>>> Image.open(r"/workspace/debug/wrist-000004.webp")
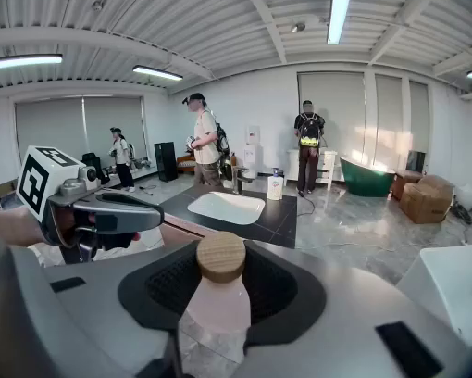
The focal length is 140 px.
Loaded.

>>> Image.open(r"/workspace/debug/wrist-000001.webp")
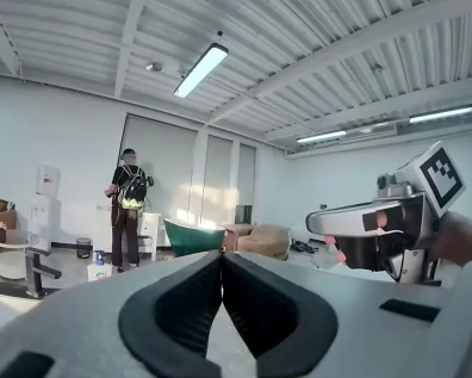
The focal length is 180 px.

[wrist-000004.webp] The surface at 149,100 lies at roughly 10.9 ft from the camera.
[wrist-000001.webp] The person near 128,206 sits 7.3 ft from the camera.
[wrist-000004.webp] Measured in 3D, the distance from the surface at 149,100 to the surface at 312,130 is 14.7 ft.
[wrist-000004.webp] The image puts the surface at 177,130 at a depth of 14.0 ft.
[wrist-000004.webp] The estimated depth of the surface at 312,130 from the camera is 7.0 ft.
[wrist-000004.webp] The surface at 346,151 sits 8.9 ft from the camera.
